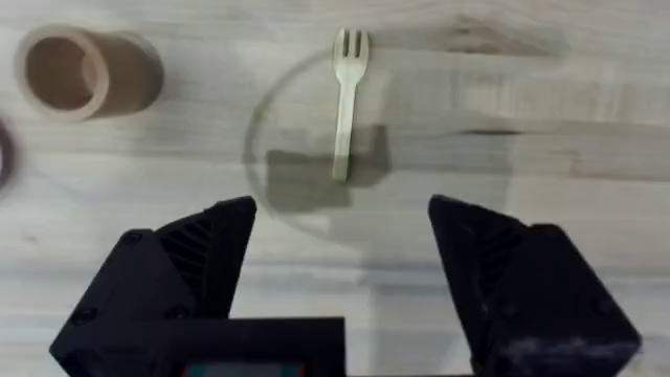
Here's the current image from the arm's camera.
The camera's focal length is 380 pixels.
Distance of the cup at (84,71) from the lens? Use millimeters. Somewhere near 278 mm.
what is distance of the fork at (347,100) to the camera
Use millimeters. The depth is 289 mm.
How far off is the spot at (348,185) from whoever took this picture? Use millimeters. That's 311 mm.
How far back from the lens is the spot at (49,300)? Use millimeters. Estimated at 335 mm.
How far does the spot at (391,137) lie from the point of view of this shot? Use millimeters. Estimated at 301 mm.
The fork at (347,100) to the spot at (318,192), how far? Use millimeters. Roughly 77 mm.
